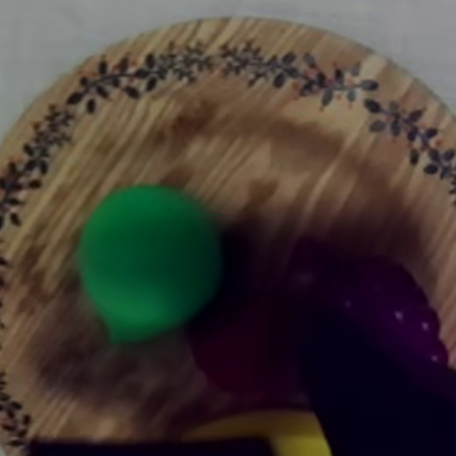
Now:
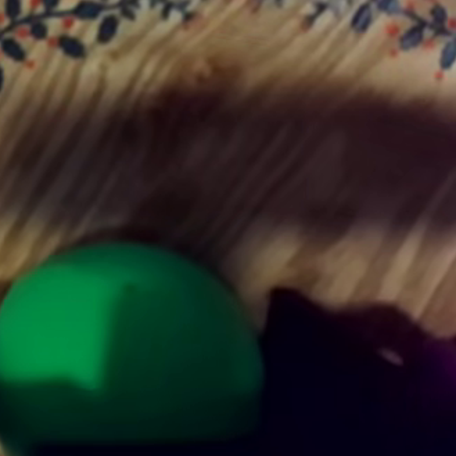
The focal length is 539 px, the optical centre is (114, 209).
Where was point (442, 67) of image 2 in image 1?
[323, 104]
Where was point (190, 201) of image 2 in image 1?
[190, 174]
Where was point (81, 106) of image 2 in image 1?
[135, 122]
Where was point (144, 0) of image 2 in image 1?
[170, 70]
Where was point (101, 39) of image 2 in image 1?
[148, 89]
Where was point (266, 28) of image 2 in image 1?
[230, 85]
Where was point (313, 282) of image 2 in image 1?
[255, 220]
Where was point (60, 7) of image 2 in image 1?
[127, 71]
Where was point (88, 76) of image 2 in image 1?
[140, 108]
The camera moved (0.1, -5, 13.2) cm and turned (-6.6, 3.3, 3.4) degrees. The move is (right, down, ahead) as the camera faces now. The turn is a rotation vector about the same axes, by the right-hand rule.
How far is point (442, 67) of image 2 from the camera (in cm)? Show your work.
Match in image 1: (323, 104)
Lens distortion: too large to triangulate
Depth by eye ≈ 11.9 cm
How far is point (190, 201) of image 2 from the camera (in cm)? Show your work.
Match in image 1: (190, 174)
Lens distortion: small
Corrected for the turn = (190, 174) rotated by (6.6, -3.3, -3.4) degrees = (155, 108)
Shift in y = 108 - 201 = -93 px
Pixels from centre = 108 - 209 = -101 px
Depth = (focal length × move down - pixels from centre × move ahead) / shift = (539 × (-5) - (-101) × 13.2) / (-93) = (-2695 - (-1333.2)) / (-93) = -1361.8 / (-93) = 14.6 cm
